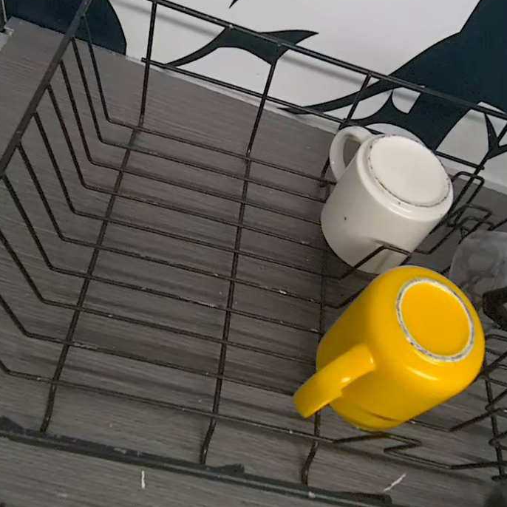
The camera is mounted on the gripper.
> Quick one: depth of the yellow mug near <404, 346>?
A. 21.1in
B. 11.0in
B
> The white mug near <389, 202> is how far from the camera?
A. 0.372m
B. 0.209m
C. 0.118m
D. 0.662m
A
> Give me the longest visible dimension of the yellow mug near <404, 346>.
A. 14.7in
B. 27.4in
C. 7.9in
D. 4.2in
D
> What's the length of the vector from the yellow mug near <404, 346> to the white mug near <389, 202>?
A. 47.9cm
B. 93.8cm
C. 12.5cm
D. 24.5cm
C
